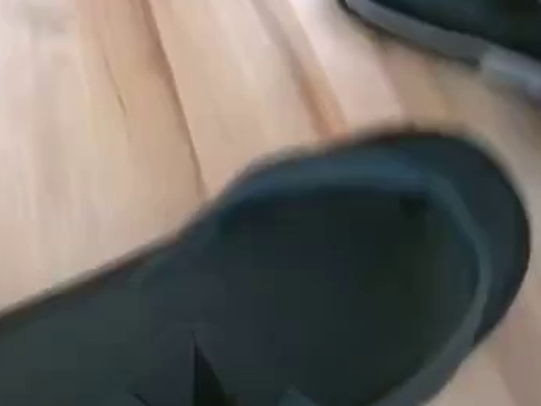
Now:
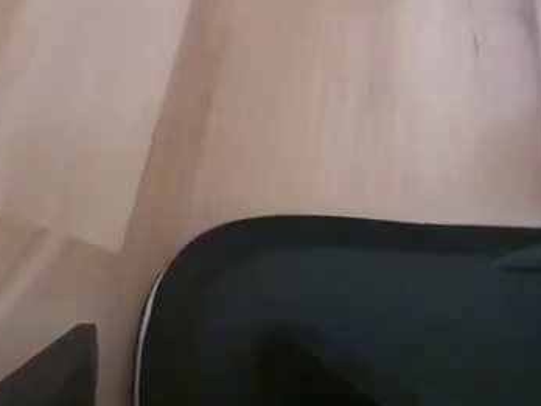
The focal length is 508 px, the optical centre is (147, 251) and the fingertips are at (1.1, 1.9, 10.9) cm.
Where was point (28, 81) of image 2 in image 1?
out of view
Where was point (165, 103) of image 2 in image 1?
out of view
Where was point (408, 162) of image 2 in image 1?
[88, 217]
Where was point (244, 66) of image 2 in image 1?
out of view
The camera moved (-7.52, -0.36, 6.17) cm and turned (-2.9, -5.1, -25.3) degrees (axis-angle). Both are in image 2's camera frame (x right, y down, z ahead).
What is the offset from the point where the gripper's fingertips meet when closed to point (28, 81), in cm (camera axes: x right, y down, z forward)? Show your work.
In image 1: out of view, so can't triangulate
Depth ≈ 13.0 cm
Right of the camera = (x − centre x) × depth / focal length = (28 − 147) × 13.0 / 508 = -3.0 cm
Down from the camera = (y − centre y) × depth / focal length = (81 − 251) × 13.0 / 508 = -4.4 cm
From the fingertips = (right, down, depth) − fingertips = (-3.0, -4.4, 13.0) − (1.1, 1.9, 10.9) = (-4.1, -6.3, 2.1) cm
Is that point where the fingertips would close? no
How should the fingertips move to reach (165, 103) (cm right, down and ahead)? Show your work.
In image 1: out of view, so can't triangulate
Depth ≈ 13.8 cm
Right of the camera = (x − centre x) × depth / focal length = (165 − 147) × 13.8 / 508 = 0.5 cm
Down from the camera = (y − centre y) × depth / focal length = (103 − 251) × 13.8 / 508 = -4.0 cm
From the fingertips = (right, down, depth) − fingertips = (0.5, -4.0, 13.8) − (1.1, 1.9, 10.9) = (-0.6, -5.9, 2.9) cm
Is that point where the fingertips would close? no
